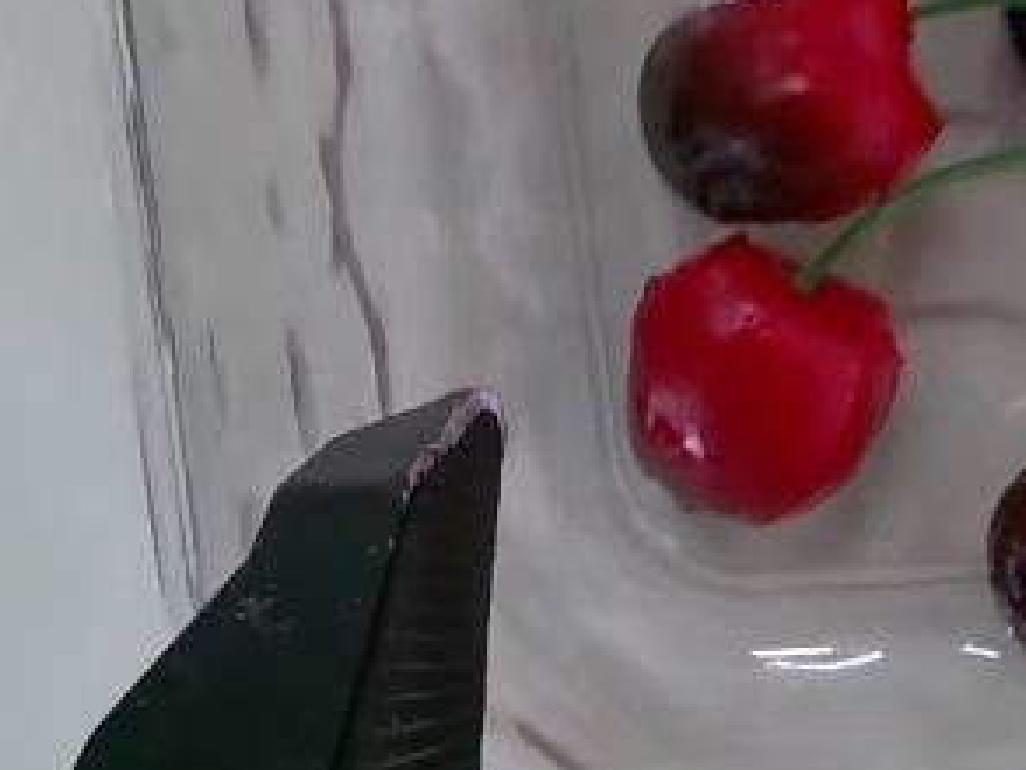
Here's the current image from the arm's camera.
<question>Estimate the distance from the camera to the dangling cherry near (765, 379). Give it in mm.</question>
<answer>144 mm.</answer>
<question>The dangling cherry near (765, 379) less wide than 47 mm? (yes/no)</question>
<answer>Yes.</answer>
